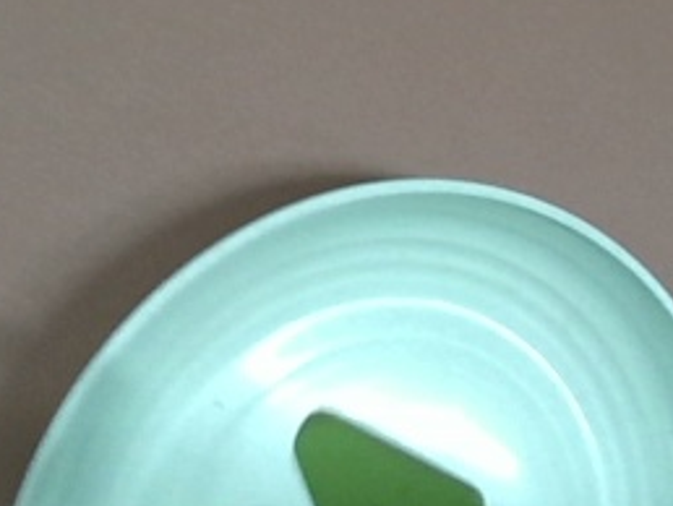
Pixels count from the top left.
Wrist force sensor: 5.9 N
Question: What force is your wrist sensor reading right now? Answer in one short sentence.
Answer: My wrist force sensor reads 5.9 N.

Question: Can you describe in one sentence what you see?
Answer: A pale mint-coloured round dish sits on a plain grey-brown surface, with part of a flat green piece with rounded corners visible inside it.

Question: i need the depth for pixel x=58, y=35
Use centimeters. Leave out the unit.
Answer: 23.4

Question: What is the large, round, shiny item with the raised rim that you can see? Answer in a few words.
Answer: A plate or shallow bowl

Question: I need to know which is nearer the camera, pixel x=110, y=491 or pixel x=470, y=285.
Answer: pixel x=110, y=491

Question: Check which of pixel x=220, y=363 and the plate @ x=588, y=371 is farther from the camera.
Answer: plate @ x=588, y=371

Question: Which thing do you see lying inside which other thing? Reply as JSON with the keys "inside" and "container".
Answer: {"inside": "green piece with rounded corners", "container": "mint-coloured dish"}

